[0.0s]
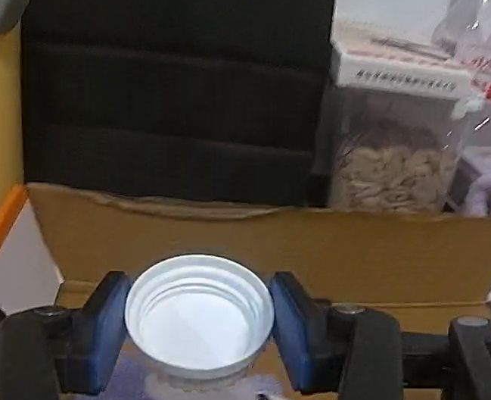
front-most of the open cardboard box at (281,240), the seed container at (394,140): The open cardboard box.
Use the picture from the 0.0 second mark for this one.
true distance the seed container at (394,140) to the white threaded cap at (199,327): 323mm.
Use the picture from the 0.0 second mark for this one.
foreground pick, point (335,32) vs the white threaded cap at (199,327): The white threaded cap at (199,327).
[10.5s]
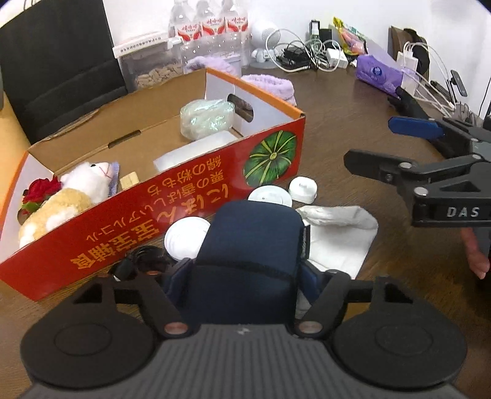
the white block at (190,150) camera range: 201mm.
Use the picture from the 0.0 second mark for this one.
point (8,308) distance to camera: 250mm.
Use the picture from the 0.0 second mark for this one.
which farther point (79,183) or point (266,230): Point (79,183).
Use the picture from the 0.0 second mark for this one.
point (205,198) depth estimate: 437mm.
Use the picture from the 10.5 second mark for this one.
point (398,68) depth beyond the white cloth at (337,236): 169mm.
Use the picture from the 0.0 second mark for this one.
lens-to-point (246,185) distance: 434mm.
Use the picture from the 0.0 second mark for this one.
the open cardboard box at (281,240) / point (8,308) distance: 158mm.
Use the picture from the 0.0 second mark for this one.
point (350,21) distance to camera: 493mm.
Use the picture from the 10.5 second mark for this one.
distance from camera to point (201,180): 173mm.
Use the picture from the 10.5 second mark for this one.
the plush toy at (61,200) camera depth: 148mm.
